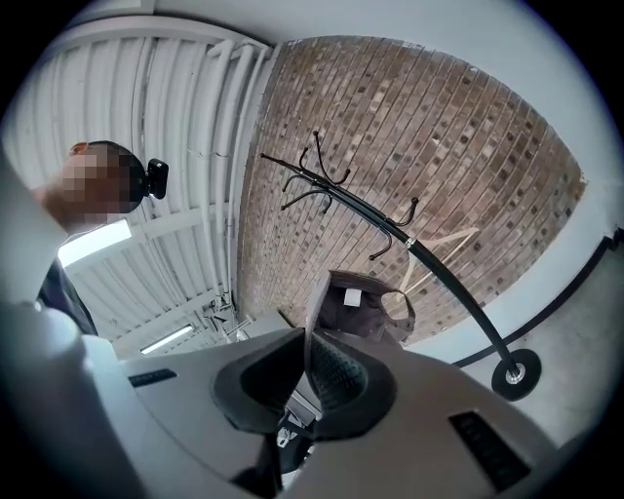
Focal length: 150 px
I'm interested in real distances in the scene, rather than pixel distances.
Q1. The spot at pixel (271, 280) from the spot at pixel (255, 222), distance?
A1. 0.74 m.

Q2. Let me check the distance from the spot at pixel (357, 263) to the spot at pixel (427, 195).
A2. 0.60 m.

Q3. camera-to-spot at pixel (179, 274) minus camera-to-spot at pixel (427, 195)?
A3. 1.46 m.

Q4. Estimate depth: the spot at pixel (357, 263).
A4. 1.00 m.

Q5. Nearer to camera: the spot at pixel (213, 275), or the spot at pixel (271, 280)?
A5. The spot at pixel (271, 280).

